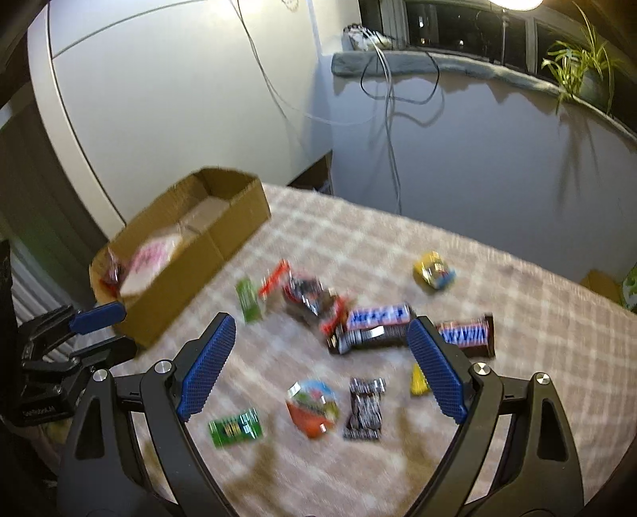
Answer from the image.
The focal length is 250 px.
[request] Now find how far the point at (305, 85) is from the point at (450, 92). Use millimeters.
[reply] about 375 millimetres
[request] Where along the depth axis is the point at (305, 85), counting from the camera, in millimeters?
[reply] about 550 millimetres
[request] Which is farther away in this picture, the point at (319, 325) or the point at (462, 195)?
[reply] the point at (462, 195)
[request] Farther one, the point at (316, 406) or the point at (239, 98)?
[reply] the point at (239, 98)
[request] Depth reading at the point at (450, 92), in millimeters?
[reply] about 430 millimetres
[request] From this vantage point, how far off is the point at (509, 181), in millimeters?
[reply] about 474 millimetres
